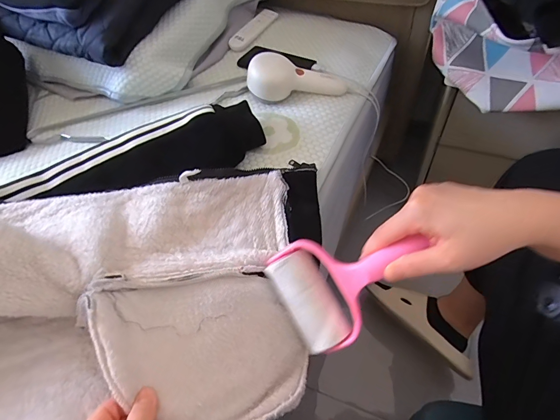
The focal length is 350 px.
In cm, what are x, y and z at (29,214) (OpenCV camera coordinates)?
(-30.5, 0.5, 42.7)

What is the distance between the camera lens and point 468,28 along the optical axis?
61.3 centimetres

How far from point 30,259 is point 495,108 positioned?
2.315ft

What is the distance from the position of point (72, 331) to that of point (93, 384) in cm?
6.5

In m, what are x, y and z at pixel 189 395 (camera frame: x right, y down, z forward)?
(-0.083, 0.168, 0.320)

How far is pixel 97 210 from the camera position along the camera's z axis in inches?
16.70

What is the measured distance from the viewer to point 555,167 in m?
0.473

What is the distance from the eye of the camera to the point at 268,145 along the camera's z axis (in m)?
0.547

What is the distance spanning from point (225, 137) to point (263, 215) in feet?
0.509

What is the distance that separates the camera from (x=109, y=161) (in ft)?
1.652

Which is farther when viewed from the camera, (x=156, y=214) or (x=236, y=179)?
(x=236, y=179)

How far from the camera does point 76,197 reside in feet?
1.466

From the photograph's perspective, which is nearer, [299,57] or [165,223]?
[165,223]

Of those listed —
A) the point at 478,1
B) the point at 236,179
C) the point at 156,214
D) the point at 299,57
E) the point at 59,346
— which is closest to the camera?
the point at 59,346

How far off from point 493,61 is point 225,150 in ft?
1.645

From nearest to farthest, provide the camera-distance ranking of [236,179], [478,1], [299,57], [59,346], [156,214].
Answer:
[59,346], [156,214], [236,179], [478,1], [299,57]

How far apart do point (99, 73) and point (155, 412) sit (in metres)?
0.580

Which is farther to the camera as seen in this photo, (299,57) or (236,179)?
(299,57)

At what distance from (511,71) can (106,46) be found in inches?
26.91

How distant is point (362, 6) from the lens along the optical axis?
0.762 meters

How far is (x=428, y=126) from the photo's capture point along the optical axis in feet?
3.915

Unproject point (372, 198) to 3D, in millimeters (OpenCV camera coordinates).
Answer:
(229, -28, 873)

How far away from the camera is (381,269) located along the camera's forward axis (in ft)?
1.053
